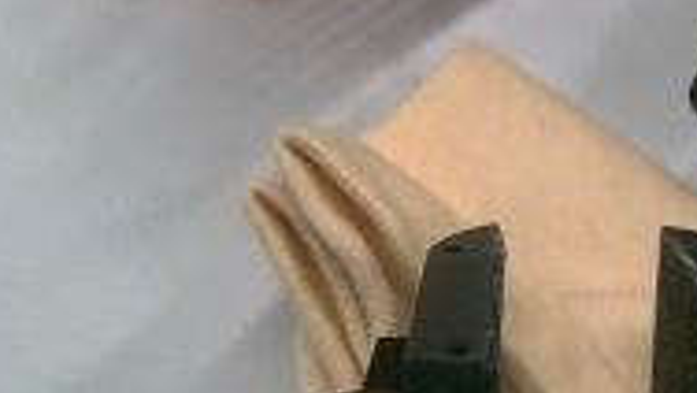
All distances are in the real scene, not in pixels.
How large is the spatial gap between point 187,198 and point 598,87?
0.09 meters

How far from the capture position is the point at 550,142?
0.16 m

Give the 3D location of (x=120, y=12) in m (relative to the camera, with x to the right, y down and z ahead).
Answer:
(-0.044, -0.036, 0.177)

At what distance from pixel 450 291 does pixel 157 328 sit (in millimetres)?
80

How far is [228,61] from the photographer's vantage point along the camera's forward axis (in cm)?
17.4

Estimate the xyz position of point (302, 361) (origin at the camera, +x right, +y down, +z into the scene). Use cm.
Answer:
(-0.7, 2.8, 13.8)

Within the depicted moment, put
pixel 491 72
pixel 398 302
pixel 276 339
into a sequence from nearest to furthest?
pixel 398 302 < pixel 276 339 < pixel 491 72

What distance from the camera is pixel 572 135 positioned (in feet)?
0.53

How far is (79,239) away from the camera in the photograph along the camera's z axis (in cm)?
15.1

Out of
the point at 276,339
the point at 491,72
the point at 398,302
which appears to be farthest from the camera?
the point at 491,72

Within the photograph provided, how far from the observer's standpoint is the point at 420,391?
65 millimetres

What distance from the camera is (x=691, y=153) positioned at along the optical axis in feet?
0.57

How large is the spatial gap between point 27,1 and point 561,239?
114 millimetres

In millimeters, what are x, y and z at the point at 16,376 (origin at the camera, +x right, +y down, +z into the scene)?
(-52, 29, 138)

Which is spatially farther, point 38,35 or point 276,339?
point 38,35

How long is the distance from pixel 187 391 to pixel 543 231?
0.07 meters

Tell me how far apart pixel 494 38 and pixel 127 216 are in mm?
88

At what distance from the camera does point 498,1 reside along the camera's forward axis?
190mm

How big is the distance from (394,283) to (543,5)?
0.371 ft

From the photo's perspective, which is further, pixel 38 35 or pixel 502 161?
pixel 38 35

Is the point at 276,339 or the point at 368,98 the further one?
the point at 368,98

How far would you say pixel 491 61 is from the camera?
168 mm

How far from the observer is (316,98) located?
6.75 inches
